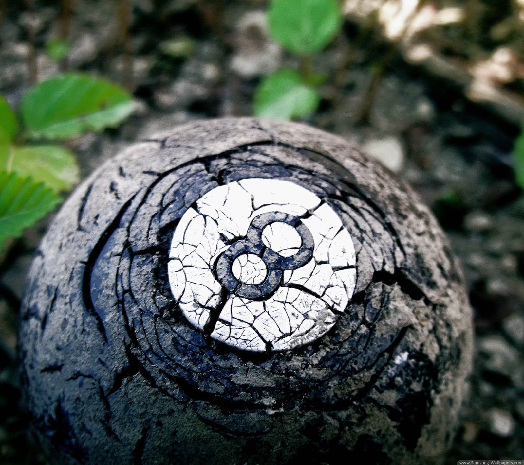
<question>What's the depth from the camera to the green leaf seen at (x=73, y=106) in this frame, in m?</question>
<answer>0.111</answer>
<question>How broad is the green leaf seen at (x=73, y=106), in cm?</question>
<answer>1.0</answer>
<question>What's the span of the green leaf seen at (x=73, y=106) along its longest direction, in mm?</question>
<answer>18</answer>
